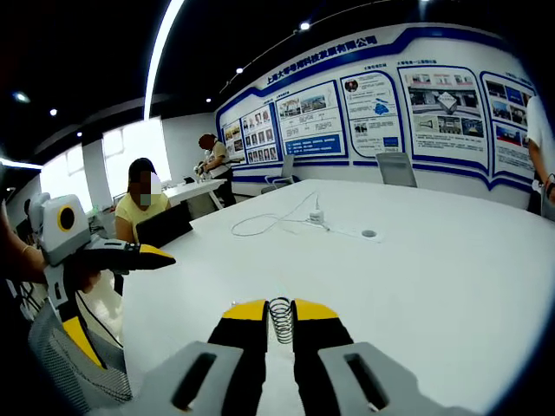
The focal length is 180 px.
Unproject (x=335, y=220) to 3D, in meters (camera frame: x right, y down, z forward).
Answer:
(0.170, 0.018, 0.555)

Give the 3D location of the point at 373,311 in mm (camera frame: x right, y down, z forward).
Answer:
(138, 144, 219)

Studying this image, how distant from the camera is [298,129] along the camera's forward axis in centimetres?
256.5

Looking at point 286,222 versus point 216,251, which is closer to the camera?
point 216,251

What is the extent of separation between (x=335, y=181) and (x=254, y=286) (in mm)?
925

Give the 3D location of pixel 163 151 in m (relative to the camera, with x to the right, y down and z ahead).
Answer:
(-2.973, -1.610, 3.723)

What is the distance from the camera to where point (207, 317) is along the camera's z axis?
0.26m

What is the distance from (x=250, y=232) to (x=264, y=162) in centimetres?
310.9

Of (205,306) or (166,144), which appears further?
(166,144)

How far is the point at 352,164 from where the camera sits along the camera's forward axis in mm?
2149

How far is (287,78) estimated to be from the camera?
2.29 meters

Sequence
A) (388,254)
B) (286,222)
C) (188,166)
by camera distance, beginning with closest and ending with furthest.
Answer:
(388,254), (286,222), (188,166)

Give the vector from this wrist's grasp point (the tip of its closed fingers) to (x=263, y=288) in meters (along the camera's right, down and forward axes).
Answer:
(-0.037, 0.075, 0.194)

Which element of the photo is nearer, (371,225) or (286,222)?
(371,225)

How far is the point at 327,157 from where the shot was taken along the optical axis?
2.40 metres

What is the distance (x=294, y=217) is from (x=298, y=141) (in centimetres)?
233.2

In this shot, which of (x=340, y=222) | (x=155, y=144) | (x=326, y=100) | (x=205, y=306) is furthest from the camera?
(x=155, y=144)

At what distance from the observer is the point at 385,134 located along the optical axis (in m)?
1.67

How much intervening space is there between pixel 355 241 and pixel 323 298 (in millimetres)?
200

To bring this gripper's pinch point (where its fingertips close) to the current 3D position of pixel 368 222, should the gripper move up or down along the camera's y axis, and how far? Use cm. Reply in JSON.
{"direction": "up", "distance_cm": 3.9}

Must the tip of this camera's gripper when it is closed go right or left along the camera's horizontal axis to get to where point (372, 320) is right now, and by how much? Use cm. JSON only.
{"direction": "right", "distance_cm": 12.7}

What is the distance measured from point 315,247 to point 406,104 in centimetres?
198.0

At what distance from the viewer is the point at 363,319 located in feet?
0.69

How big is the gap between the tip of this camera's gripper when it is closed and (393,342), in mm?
178

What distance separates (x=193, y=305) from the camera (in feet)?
0.93

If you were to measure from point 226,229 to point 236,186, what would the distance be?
4278mm

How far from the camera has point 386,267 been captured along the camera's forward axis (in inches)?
11.96
